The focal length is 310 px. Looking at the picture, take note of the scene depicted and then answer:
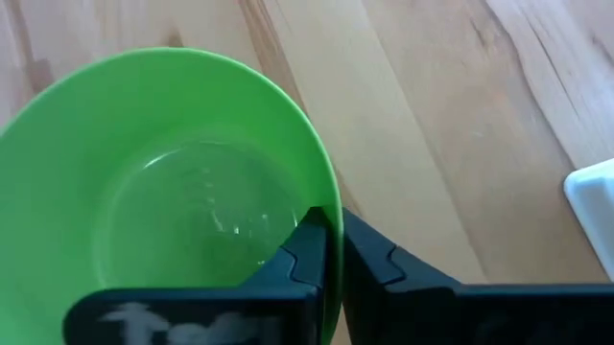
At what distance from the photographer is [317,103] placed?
14.1 centimetres

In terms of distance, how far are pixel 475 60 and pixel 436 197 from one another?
6.6 centimetres

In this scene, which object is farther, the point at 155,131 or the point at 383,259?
the point at 155,131

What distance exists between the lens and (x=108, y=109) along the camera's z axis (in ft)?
0.374

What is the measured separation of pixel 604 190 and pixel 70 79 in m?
0.197

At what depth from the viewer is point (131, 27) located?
0.493 feet

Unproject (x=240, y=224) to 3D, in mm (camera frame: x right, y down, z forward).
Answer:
(-28, 22, 133)

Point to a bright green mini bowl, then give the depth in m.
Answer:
(164,192), 0.135 m

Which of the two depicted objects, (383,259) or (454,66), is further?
(454,66)

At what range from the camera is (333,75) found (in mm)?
143

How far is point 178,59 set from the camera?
0.105 meters

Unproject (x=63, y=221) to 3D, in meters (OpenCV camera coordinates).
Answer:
(-0.092, 0.019, 0.117)

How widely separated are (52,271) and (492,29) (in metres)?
0.208

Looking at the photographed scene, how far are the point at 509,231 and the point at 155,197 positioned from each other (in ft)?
0.496

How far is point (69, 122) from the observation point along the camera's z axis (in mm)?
109

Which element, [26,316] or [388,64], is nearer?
[26,316]

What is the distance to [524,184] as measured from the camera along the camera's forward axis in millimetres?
133

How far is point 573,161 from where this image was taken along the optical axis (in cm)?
13.3
